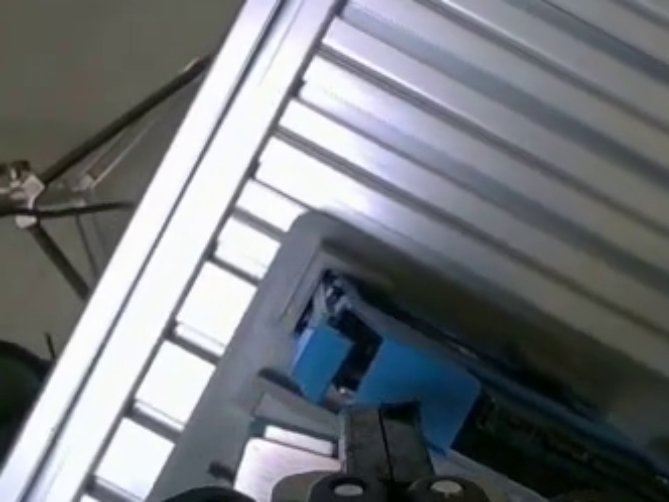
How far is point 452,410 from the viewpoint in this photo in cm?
19.5

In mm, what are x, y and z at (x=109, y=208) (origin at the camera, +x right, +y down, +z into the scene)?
(-312, -59, 1099)

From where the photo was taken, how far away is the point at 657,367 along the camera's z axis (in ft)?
1.184

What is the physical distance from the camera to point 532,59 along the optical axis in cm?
35.1

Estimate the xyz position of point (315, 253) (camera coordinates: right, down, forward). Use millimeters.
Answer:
(-8, 1, 347)

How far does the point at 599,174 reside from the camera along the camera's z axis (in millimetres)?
353

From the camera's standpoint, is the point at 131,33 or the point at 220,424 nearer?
the point at 220,424

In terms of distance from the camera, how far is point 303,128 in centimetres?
35.2

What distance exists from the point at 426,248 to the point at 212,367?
107 mm

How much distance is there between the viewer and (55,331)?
44.10 inches

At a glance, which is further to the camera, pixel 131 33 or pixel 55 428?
pixel 131 33

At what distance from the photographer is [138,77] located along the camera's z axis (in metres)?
1.111

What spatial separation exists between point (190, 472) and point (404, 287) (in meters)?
0.122

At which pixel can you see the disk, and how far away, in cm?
(559, 436), 20.4 cm

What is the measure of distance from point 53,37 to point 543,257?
37.38 inches

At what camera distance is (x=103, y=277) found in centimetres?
34.7

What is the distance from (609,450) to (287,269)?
0.168m
